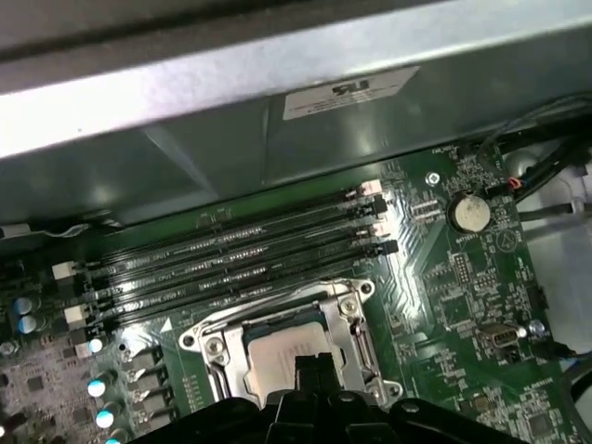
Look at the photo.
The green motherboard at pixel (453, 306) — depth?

~199 mm

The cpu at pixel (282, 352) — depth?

~179 mm

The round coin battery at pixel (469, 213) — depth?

~196 mm

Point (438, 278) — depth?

~199 mm

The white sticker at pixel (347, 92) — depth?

~84 mm

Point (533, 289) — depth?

~201 mm

